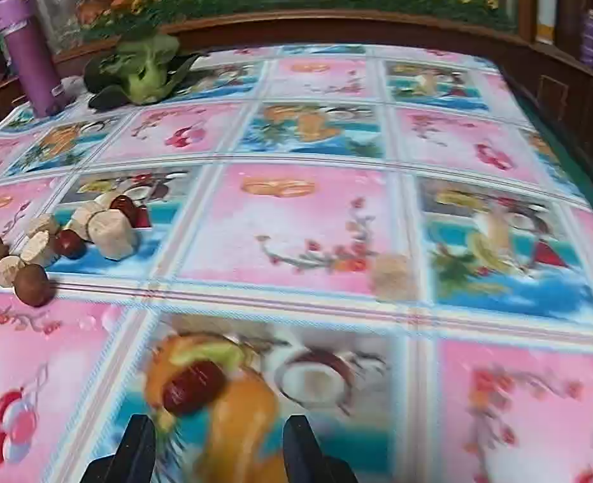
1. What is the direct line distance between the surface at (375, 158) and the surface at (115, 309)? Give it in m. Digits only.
0.227
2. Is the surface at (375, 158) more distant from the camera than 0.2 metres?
Yes
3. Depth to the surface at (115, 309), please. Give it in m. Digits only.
0.200
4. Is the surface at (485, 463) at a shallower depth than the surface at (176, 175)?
Yes
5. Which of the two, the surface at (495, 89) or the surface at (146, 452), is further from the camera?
surface at (495, 89)
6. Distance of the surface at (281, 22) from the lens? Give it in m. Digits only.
1.136
